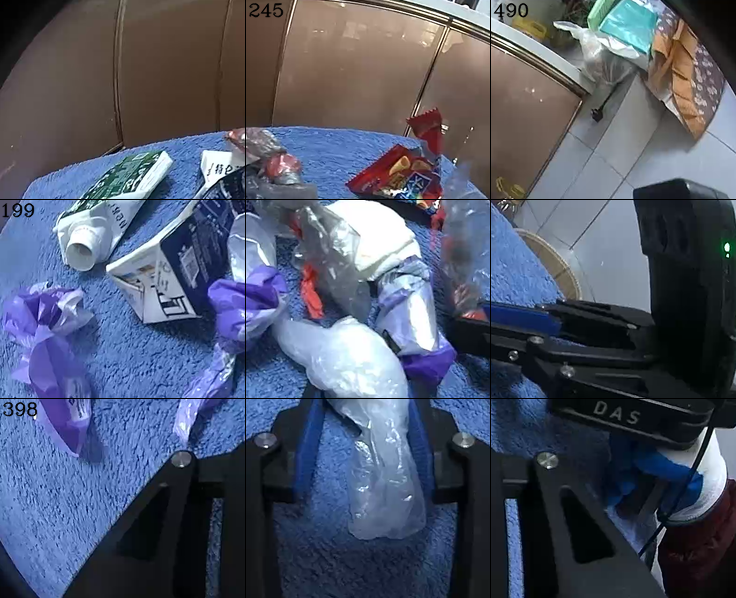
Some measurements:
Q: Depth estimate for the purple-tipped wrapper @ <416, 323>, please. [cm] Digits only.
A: 12.9
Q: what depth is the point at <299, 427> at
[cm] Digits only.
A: 8.3
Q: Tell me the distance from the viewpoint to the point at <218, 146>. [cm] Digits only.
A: 23.3
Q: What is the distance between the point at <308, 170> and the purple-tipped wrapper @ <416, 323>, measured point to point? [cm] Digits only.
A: 18.4
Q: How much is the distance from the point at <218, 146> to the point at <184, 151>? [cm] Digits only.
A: 3.8
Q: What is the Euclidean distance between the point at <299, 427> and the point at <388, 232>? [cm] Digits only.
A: 11.2
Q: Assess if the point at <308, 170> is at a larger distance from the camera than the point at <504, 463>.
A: Yes.
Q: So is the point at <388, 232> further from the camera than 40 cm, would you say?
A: No.
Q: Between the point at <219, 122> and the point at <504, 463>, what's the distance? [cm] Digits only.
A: 79.9
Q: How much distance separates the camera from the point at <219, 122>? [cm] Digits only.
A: 54.4
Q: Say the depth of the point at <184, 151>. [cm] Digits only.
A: 21.8
